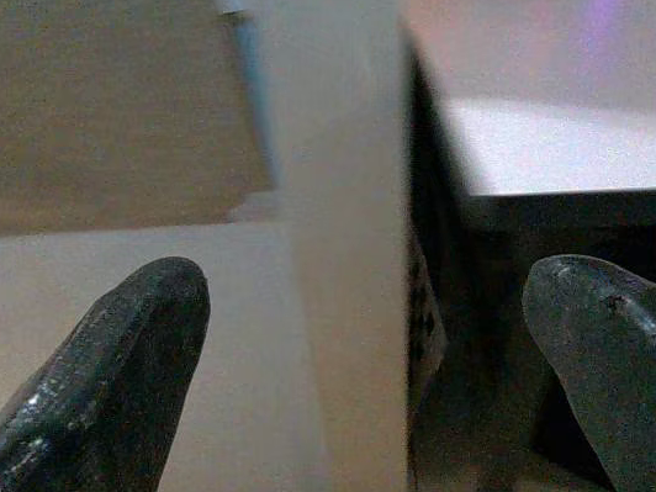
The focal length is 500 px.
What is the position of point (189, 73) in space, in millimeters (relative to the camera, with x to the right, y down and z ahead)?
(-90, -113, 323)

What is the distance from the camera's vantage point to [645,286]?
7.6cm

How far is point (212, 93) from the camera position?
33.0 cm

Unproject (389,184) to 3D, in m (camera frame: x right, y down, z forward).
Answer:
(0.045, -0.045, 0.366)

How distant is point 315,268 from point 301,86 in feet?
0.512

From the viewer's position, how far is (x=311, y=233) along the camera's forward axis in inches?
15.72

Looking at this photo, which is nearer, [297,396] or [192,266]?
[192,266]

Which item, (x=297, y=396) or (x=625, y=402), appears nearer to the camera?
(x=625, y=402)

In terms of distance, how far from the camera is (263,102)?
33.3 centimetres

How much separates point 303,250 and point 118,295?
13.14 inches

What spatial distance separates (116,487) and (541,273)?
80 mm

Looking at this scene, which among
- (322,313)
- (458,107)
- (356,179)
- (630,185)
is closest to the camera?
(630,185)

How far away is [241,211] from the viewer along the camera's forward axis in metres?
0.390

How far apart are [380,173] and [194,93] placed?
139 millimetres

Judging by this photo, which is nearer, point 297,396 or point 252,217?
point 252,217

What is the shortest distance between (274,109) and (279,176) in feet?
0.174

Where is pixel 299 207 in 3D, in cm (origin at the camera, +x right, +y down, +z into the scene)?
(-2.2, -3.0, 38.4)

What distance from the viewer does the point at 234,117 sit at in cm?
34.0

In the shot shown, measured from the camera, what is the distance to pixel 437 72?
12.94 inches

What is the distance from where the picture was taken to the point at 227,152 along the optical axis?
35.7cm

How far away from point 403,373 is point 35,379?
45.9 centimetres

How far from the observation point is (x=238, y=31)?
12.03 inches

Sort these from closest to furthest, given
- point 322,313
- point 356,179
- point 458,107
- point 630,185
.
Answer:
point 630,185 < point 458,107 < point 356,179 < point 322,313
